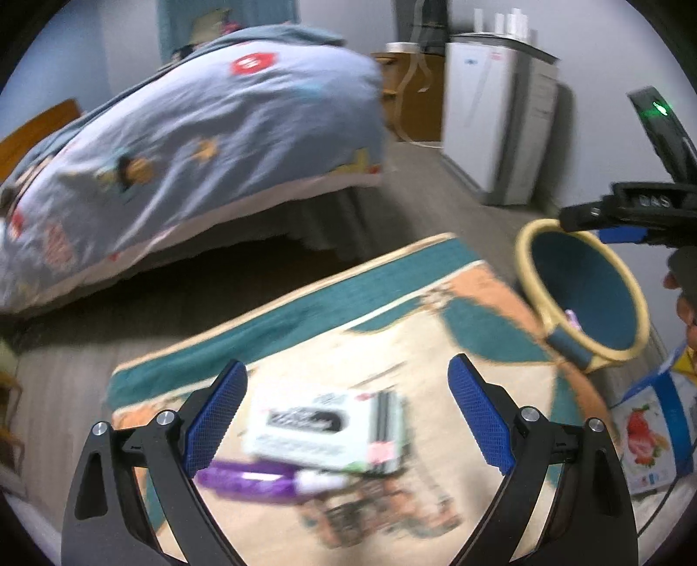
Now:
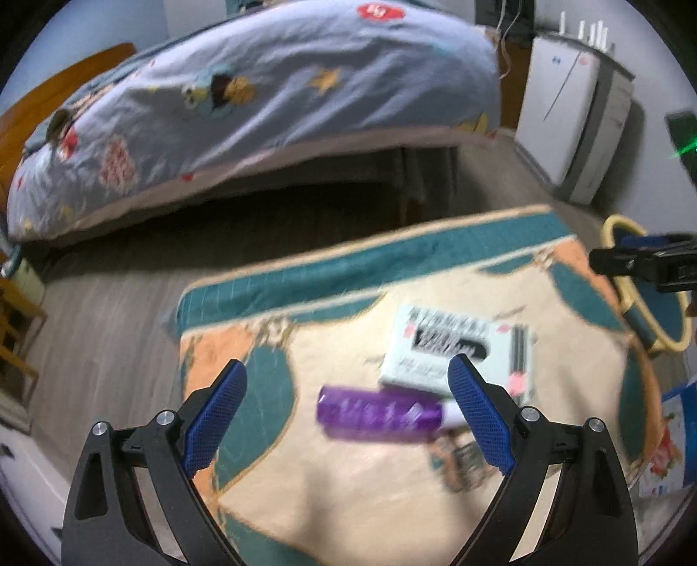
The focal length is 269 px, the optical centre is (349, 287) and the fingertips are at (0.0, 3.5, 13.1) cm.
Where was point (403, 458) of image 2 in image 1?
[279, 517]
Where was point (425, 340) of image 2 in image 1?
[279, 416]
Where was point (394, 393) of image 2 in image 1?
[260, 463]
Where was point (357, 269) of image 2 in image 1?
[227, 349]
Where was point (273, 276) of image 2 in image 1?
[167, 360]
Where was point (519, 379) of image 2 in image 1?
[384, 447]
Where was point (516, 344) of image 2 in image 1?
[379, 412]
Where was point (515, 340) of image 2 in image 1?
[377, 407]
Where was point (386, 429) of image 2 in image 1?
[260, 492]
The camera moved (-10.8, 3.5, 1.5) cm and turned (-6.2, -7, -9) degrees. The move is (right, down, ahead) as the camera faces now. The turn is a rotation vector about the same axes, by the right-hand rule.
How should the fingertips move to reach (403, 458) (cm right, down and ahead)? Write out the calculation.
In image 1: (279, 517)
Lens distortion: too large to triangulate
Depth by eye: about 17.1 cm
Right of the camera: about 4.2 cm
Down from the camera: about 12.9 cm
Offset = (right, down, depth) - fingertips = (4.2, 12.9, 17.1) - (0.0, 3.5, 13.1) = (4.2, 9.4, 4.0) cm
If I closed now, would that point be between the fingertips? no
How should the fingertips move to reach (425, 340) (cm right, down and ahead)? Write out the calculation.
In image 1: (279, 416)
Lens distortion: too large to triangulate
Depth by eye: about 20.6 cm
Right of the camera: about 6.1 cm
Down from the camera: about 4.2 cm
Offset = (right, down, depth) - fingertips = (6.1, 4.2, 20.6) - (0.0, 3.5, 13.1) = (6.1, 0.7, 7.5) cm
If I closed now, would that point be between the fingertips? no
